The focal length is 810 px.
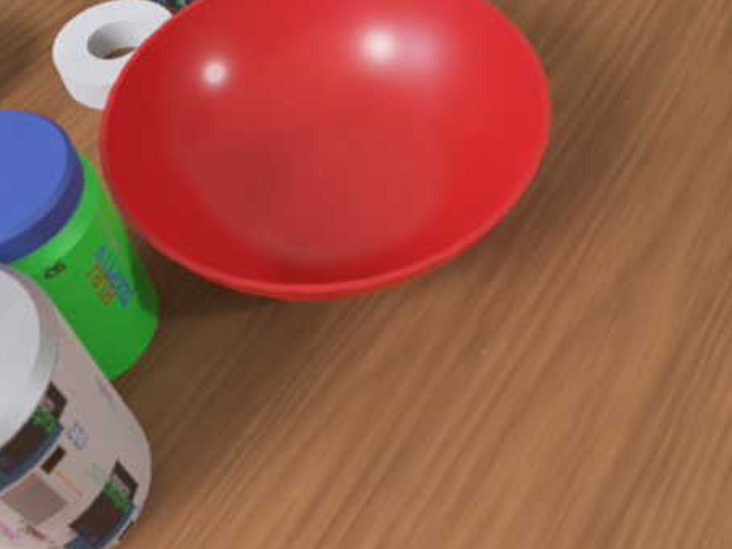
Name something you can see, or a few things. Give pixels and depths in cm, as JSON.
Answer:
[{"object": "jar", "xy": [31, 224], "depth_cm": 25.9}, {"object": "bowl", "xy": [324, 130], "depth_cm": 41.3}]

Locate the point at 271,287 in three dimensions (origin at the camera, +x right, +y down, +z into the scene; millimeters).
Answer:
(-35, 5, 298)

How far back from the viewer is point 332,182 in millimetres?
394

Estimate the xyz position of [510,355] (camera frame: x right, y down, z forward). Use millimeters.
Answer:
(60, 33, 343)

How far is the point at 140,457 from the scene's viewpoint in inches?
12.04

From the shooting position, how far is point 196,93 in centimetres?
39.9

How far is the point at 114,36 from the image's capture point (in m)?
0.455

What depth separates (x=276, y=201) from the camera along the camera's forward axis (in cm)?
38.9

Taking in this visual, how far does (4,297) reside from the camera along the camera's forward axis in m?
0.240

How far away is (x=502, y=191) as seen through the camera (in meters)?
0.343

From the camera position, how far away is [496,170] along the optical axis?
361 millimetres
